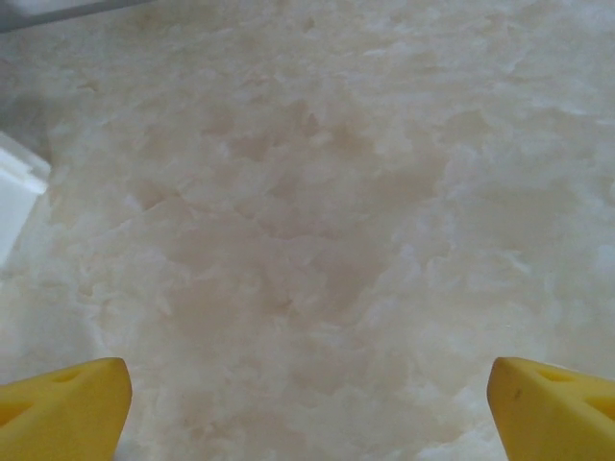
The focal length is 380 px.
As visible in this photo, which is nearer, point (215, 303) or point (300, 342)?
point (300, 342)

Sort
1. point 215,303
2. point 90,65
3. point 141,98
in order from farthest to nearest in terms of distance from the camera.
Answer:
point 90,65 → point 141,98 → point 215,303

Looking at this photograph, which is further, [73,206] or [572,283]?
[73,206]

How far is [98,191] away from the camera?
0.318 m

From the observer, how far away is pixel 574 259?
220 mm

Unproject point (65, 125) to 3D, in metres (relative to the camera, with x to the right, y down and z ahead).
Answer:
(-0.233, -0.105, 0.360)

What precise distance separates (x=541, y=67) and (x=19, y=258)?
434 millimetres

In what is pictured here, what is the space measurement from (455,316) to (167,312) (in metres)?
0.187

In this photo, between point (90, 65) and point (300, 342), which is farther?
point (90, 65)

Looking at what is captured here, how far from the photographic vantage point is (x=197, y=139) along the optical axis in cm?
31.7

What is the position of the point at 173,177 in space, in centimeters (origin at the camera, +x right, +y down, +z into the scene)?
(-10.9, -4.7, 30.6)

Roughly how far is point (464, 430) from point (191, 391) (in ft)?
0.526

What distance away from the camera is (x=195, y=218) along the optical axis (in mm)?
286

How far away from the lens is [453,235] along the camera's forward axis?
0.240 meters

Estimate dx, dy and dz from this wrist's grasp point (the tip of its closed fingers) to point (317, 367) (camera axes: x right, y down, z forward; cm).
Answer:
(0.5, 4.4, 13.3)

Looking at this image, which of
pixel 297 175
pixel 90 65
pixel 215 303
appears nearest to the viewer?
pixel 215 303

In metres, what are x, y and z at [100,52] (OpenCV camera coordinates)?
(-0.219, -0.192, 0.395)

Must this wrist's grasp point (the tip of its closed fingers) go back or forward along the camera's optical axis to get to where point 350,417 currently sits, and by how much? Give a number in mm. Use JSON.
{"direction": "forward", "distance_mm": 118}

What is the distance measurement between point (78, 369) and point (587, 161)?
290mm

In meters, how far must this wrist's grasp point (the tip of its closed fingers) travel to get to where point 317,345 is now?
0.142

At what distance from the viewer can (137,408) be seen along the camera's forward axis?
23.8cm

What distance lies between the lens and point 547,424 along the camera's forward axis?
0.238 ft

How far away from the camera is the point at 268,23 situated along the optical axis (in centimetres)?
35.7

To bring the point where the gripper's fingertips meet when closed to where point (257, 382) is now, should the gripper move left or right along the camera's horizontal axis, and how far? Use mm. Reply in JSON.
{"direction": "left", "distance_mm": 31}

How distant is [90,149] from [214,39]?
0.512 ft

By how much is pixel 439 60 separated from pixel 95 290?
1.045 ft

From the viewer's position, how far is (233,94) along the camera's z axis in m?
0.329
